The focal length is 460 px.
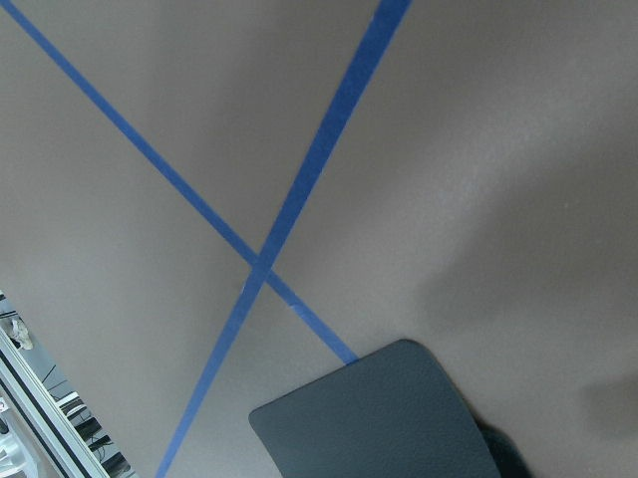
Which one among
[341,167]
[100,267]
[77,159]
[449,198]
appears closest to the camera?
[449,198]

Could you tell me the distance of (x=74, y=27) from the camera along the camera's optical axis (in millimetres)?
285

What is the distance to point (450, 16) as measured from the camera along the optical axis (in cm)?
14.1

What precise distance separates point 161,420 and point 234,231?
25.5 centimetres

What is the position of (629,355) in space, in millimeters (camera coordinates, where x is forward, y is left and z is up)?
(141, -96, -36)

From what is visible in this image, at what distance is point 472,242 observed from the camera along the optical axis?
0.163 meters

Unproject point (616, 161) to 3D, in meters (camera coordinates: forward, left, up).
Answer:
(0.126, -0.082, 0.021)

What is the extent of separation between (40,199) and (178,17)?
0.279 metres

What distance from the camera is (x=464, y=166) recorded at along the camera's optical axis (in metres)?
0.155

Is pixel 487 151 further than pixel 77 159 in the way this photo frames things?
No

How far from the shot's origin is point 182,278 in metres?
0.302

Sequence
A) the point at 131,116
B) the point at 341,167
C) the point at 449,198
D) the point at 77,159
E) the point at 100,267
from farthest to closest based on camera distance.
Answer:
the point at 100,267 → the point at 77,159 → the point at 131,116 → the point at 341,167 → the point at 449,198

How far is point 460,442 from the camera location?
20.0 centimetres

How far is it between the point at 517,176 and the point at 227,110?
13.6 cm

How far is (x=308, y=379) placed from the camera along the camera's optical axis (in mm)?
254

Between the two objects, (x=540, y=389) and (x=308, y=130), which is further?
(x=308, y=130)

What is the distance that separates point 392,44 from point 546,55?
0.164 ft

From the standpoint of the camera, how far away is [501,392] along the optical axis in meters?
0.177

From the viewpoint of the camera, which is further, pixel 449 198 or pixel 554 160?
pixel 449 198

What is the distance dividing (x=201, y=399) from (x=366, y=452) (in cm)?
15.5

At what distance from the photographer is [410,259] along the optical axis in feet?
0.597

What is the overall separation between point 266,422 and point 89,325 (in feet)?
0.800

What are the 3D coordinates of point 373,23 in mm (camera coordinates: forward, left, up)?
(158, -19, 74)
